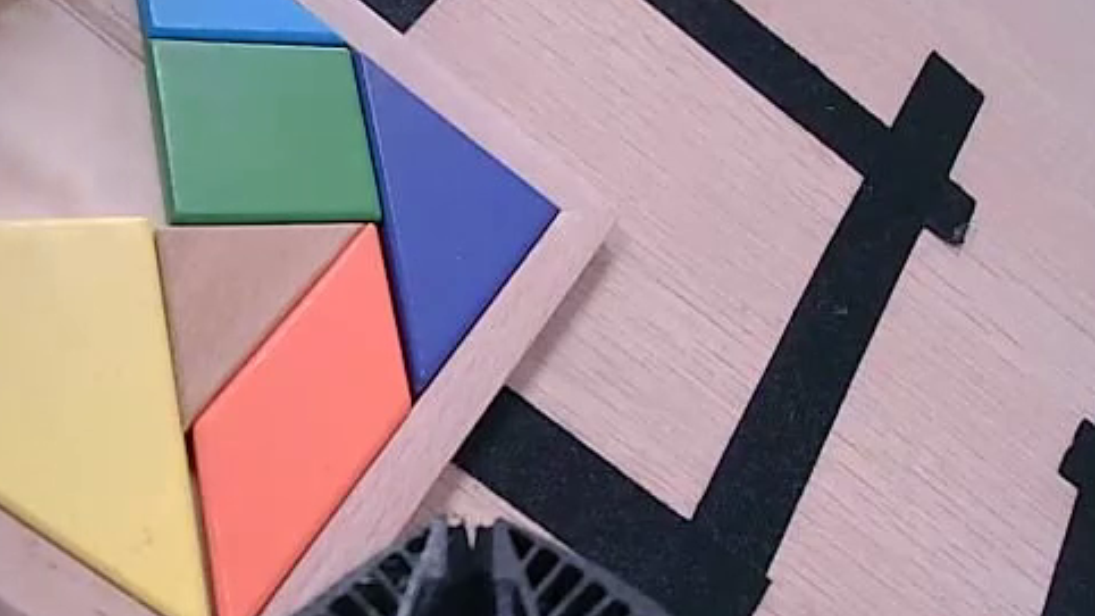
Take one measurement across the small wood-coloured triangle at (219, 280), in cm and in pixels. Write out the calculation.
True size: about 2.4 cm
Edge pixels: (163, 230), (273, 328)
Size in pixels = sqrt((273 - 163)^2 + (328 - 230)^2) = 147 px
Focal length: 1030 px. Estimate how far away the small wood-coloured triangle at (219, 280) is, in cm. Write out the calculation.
Depth = focal length * true size / size in pixels = 1030 * 2.4 / 147 = 16.8 cm
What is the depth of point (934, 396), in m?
0.231
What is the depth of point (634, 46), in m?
0.233
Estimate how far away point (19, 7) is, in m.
0.179
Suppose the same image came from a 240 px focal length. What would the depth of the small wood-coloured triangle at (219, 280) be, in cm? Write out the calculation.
Depth = focal length * true size / size in pixels = 240 * 2.4 / 147 = 3.9 cm
